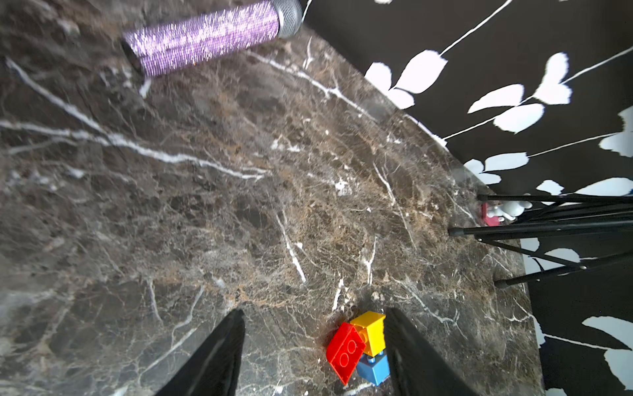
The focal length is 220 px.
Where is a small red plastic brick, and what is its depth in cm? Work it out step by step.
Position in the image: (346, 348)
Edges: (329, 345), (358, 360)
Apparent size = √((358 − 329)² + (360 − 345)²) = 33 px
True size ≈ 4.0 cm
Distance from the camera = focal length × true size ÷ apparent size = 220 × 4.0 ÷ 33 = 26.7 cm
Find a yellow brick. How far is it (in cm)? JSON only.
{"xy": [368, 323], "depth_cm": 27.6}
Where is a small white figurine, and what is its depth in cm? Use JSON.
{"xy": [511, 209], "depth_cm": 53.0}
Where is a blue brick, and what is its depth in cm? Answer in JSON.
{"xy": [372, 367], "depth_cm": 25.9}
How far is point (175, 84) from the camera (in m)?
0.247
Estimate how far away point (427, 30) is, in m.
0.388
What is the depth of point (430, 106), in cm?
51.3
